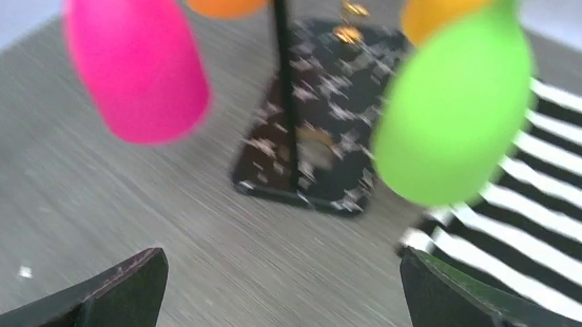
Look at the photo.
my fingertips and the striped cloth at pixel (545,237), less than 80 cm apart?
yes
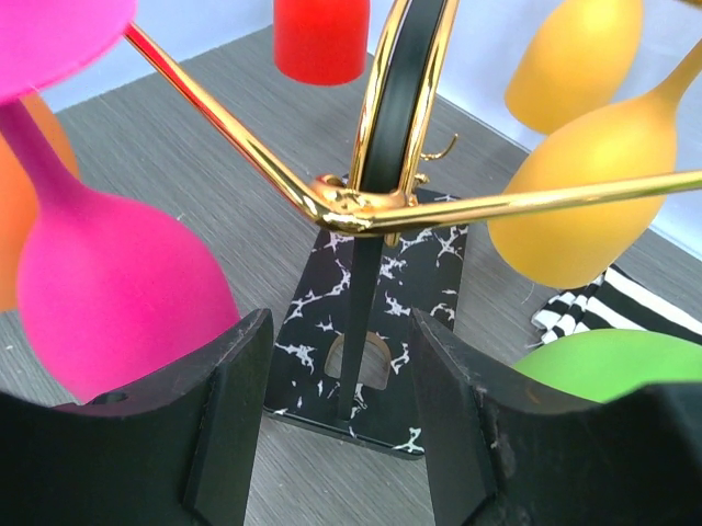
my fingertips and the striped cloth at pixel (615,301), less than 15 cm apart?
no
